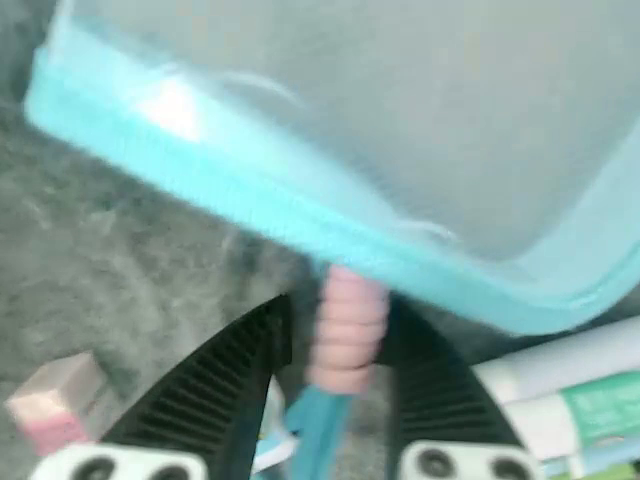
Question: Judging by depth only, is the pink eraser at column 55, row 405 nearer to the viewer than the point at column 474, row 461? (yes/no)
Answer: No

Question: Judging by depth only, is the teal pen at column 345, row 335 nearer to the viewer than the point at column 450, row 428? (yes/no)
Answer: No

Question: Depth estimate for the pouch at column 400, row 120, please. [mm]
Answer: Roughly 102 mm

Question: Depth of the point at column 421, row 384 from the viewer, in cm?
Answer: Roughly 9.6 cm

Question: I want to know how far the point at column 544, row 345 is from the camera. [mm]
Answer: Roughly 121 mm

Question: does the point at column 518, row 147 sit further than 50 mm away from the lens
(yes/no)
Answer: Yes

